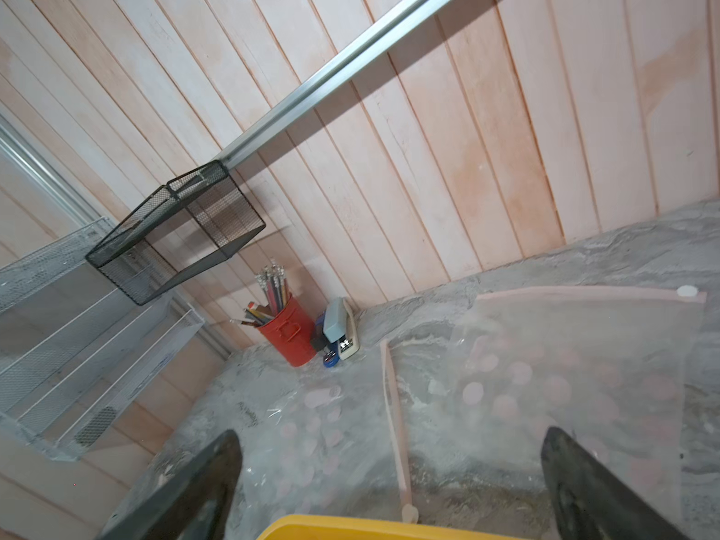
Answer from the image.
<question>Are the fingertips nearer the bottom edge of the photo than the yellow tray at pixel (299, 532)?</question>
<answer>no</answer>
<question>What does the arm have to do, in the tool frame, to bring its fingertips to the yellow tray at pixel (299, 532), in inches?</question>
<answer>left by 3.6 in, down by 9.8 in, forward by 3.8 in</answer>
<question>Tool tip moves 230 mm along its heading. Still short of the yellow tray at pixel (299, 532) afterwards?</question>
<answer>no</answer>
